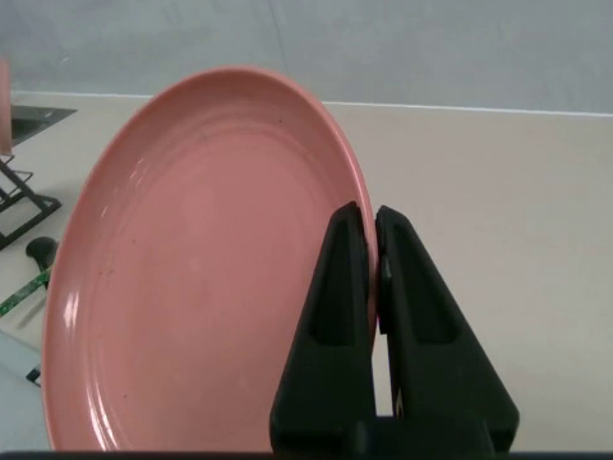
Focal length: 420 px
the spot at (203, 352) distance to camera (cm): 16.3
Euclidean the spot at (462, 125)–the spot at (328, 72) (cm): 26.9
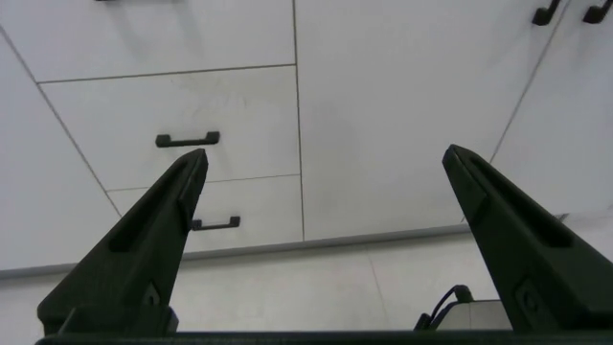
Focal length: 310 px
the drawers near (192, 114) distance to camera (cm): 50.5
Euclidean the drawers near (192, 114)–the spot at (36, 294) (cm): 65.4
